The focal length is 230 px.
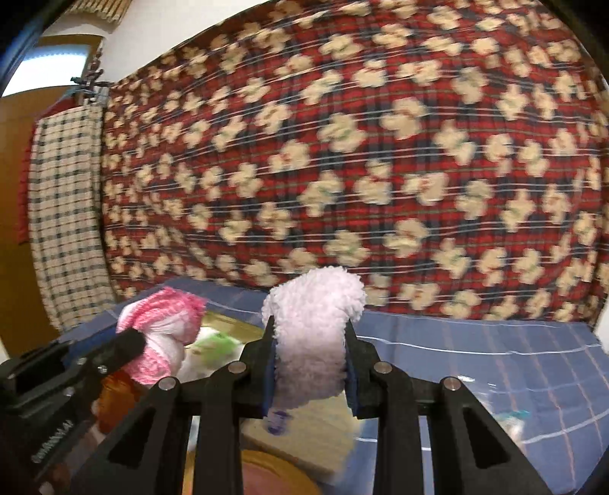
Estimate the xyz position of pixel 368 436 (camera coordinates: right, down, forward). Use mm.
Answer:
(64, 184, 191)

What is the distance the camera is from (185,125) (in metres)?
0.456

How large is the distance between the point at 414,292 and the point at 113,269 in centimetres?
108.6

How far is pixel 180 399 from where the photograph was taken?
61mm

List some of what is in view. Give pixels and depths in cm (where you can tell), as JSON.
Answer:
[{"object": "fluffy pale-pink roll", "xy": [311, 324], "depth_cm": 9.4}, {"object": "bear blanket", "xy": [343, 171], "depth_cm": 37.1}, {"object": "window", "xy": [56, 61]}]

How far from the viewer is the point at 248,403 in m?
0.064

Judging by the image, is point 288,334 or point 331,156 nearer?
point 288,334

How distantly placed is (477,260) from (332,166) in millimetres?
319

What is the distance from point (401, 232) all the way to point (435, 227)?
0.208 feet

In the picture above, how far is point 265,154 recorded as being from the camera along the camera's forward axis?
405mm

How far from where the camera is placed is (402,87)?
28.2 centimetres

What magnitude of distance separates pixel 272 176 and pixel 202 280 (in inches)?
14.46

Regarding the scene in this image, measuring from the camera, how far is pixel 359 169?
36.2 cm

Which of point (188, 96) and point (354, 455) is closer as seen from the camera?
point (354, 455)

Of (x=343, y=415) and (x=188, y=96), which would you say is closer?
(x=343, y=415)

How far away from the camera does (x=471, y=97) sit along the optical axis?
0.815ft

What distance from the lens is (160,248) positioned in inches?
26.21

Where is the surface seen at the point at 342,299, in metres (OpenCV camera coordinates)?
(0.016, 0.017, 0.103)
